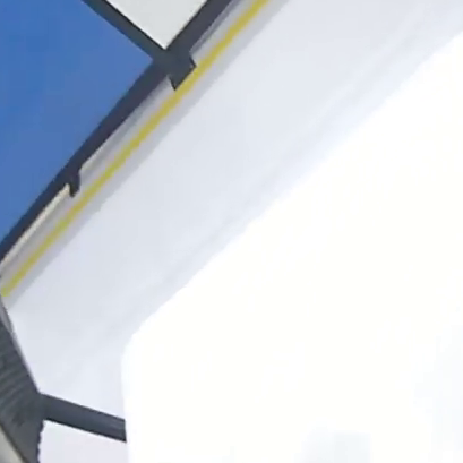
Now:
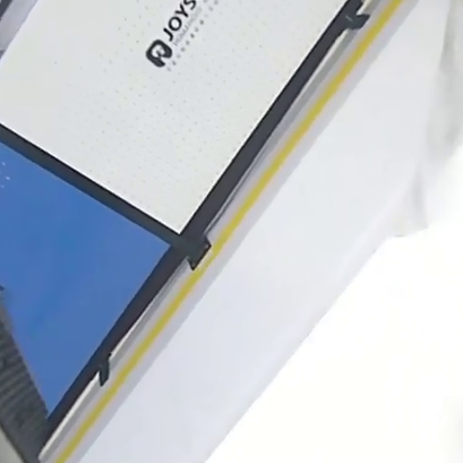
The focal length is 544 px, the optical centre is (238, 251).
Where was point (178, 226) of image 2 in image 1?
[164, 40]
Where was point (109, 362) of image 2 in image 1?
[80, 175]
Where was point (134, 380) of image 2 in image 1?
[107, 193]
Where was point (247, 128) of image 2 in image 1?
out of view
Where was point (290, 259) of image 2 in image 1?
[279, 91]
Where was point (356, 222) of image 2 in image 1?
[353, 59]
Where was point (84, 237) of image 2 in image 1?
[61, 44]
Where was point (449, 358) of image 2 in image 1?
out of view
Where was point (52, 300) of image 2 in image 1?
[24, 109]
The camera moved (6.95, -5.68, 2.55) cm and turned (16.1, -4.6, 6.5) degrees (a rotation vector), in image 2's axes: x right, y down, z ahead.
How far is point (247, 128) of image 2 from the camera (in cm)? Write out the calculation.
Match in image 1: out of view, so can't triangulate
Depth by eye ~ 217.9 cm
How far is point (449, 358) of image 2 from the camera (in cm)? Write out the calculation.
Match in image 1: out of view, so can't triangulate
Depth by eye ~ 23.1 cm
